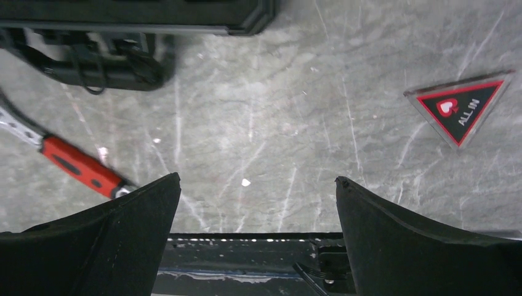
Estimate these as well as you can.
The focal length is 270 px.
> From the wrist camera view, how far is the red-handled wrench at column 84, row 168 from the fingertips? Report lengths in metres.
0.265 metres
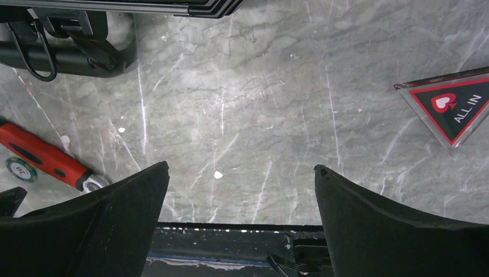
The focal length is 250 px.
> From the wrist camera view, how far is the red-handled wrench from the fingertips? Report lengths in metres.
0.252 metres
